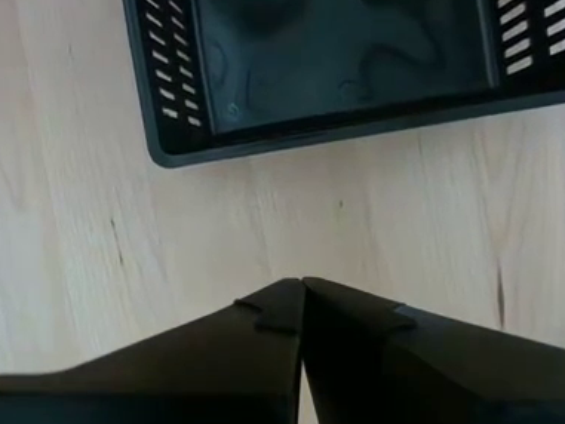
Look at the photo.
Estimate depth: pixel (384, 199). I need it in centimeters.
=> 21.4 centimeters
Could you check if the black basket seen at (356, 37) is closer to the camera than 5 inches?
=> nope
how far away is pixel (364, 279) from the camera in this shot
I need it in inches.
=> 8.5 inches
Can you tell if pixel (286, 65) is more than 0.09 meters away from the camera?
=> yep
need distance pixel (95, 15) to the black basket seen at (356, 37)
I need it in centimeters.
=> 11.8 centimeters
